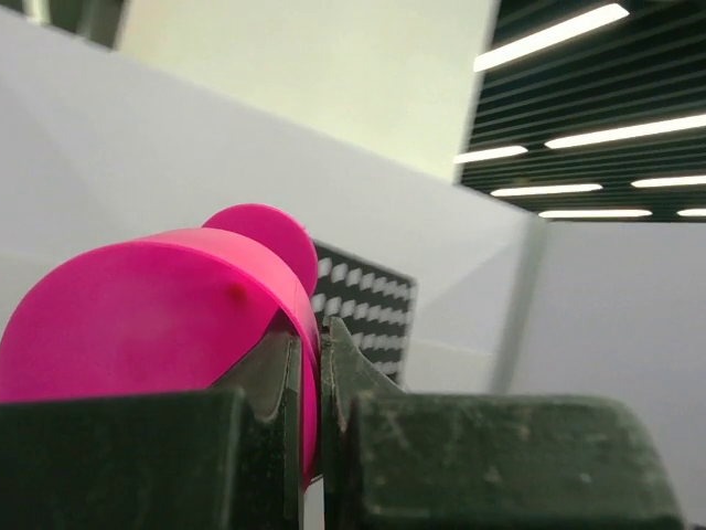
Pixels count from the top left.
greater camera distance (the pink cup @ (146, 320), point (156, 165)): point (156, 165)
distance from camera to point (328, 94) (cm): 103.1
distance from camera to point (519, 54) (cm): 246.3
